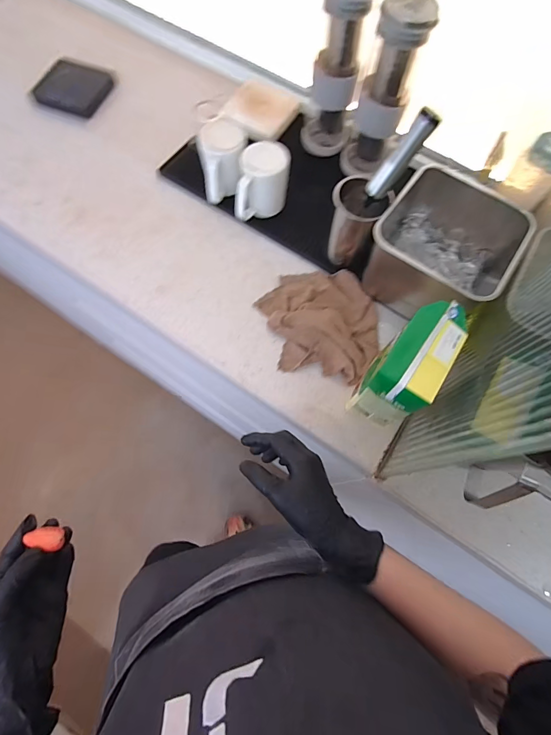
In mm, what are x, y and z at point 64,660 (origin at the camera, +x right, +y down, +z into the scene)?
(-526, 729, 905)

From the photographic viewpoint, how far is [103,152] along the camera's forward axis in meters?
0.68

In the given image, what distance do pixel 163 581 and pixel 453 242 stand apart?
0.70m

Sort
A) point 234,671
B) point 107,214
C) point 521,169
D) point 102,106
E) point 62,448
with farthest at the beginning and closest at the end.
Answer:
point 62,448 → point 102,106 → point 107,214 → point 521,169 → point 234,671

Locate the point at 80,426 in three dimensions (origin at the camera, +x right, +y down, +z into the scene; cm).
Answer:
(-66.2, 19.9, 123.2)

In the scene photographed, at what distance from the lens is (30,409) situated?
121.4 cm

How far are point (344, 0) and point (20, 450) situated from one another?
1368 millimetres

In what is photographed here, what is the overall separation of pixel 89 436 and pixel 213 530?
0.52 metres

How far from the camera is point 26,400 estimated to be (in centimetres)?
122.3

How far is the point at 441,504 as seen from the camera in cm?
49.0

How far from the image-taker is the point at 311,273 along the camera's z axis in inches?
23.79

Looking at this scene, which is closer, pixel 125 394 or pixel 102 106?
pixel 102 106

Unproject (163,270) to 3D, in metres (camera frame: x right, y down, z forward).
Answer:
(-0.186, -0.160, 0.602)

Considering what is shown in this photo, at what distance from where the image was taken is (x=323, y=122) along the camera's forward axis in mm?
666

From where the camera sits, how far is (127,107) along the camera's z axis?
0.71m

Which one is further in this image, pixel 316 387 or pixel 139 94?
pixel 139 94

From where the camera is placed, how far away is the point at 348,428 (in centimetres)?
52.3

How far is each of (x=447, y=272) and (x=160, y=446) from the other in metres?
1.05

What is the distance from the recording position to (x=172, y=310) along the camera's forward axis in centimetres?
57.8

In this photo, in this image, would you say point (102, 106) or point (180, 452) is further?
point (180, 452)

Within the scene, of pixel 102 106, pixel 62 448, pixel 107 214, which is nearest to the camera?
pixel 107 214

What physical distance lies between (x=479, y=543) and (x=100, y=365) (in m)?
1.25

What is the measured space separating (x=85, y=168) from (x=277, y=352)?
1.651 ft
